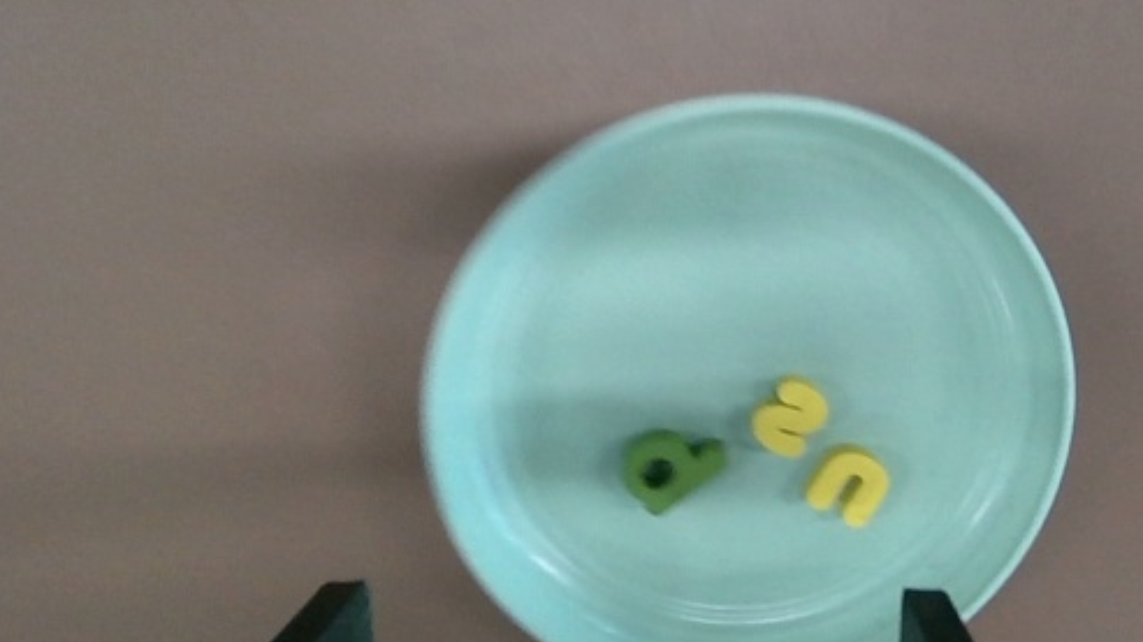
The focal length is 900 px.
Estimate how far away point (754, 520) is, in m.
0.302
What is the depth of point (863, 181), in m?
0.271
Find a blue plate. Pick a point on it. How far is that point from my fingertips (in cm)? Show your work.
Where the fingertips would meet: pixel (644, 610), depth ~ 16.4 cm
Blue plate: pixel (731, 244), depth ~ 28.0 cm
Ahead = object depth - fingertip depth = 28.0 - 16.4 = 11.6 cm
Right of the fingertips ~ 1.9 cm
Down from the fingertips ~ -7.2 cm
Straight-line distance = sqrt(ahead**2 + right**2 + down**2) = sqrt(11.6**2 + 1.9**2 + (-7.2)**2) = 13.8 cm
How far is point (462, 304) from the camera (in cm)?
26.0
